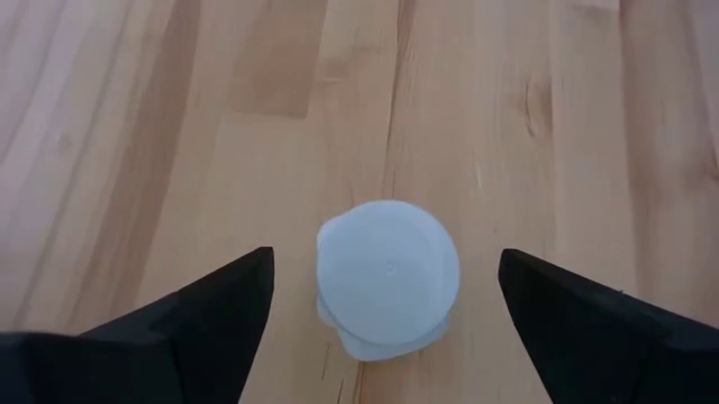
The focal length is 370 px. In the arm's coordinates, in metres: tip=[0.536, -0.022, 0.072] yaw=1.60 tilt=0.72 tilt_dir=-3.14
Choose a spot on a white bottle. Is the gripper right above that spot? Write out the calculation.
White bottle: at (388, 259)
Going straight down, the gripper lands at: (395, 268)
Error right in the picture ≈ -0.004 m
Error up in the picture ≈ 0.000 m
Picture right, in the arm's axes = (cos(yaw), sin(yaw)) = (cos(1.60), sin(1.60)) = (-0.029, 1.000)
Picture up, in the arm's axes = (-sin(yaw), cos(yaw)) = (-1.000, -0.029)
Move = error right · picture right + error up · picture up = -0.004 · (-0.029, 1.000) + 0.000 · (-1.000, -0.029) = (0.000, -0.004) m
Goal = tip + move = (0.536, -0.022) + (0.000, -0.004) = (0.536, -0.026) m
Length of the move = √(0.000² + (-0.004)²) = 0.004 m
Lined up (within 0.02 m)? 0.004 < 0.02, so yes
